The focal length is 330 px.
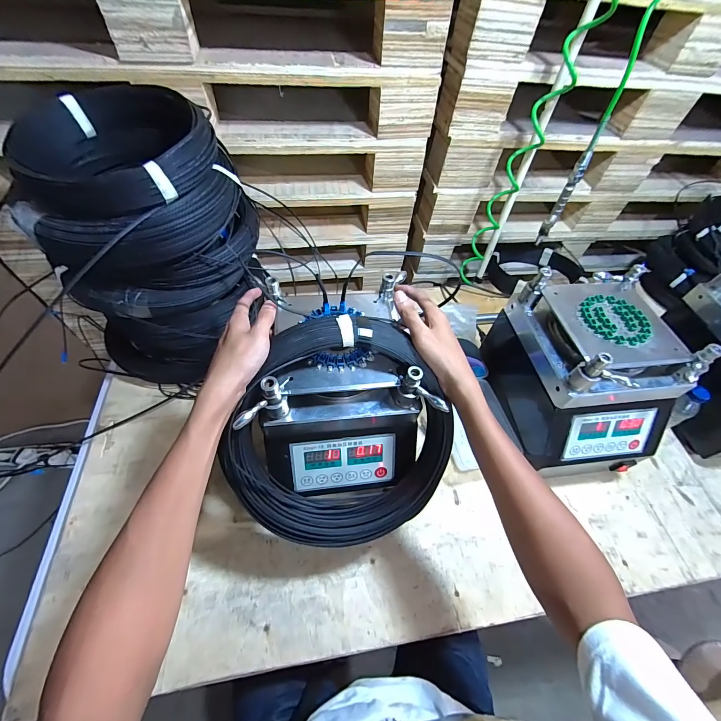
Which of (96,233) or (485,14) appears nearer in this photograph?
(96,233)

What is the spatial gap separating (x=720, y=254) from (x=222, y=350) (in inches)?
46.96

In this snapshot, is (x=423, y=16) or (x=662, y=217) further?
(x=662, y=217)

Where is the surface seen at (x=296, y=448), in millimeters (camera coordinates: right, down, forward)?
(-91, 124, 464)

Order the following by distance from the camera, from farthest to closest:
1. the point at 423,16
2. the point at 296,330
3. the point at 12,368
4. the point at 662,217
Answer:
the point at 12,368, the point at 662,217, the point at 423,16, the point at 296,330

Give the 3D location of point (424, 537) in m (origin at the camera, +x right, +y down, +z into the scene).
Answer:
(0.112, 0.309, 0.572)

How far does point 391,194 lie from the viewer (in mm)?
833

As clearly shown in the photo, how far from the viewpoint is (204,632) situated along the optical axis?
0.476 meters

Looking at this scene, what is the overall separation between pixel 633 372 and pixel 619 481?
11.40 inches

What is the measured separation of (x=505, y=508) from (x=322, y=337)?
0.282 metres

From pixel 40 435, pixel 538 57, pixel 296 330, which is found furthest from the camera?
pixel 40 435

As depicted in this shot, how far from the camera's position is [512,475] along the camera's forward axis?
0.351 metres

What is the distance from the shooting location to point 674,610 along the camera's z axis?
3.827ft

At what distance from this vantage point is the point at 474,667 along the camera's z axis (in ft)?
1.788

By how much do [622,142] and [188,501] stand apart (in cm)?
114.3

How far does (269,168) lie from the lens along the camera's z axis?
2.677 feet

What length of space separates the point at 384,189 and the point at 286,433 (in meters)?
0.651

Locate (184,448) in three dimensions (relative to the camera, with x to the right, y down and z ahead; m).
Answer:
(-0.172, 0.086, 0.320)

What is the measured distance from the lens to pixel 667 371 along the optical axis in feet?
1.719

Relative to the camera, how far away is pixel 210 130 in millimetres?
536

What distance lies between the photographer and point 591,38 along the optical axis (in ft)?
2.787

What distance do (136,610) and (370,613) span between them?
359 mm

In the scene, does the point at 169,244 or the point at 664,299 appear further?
the point at 664,299
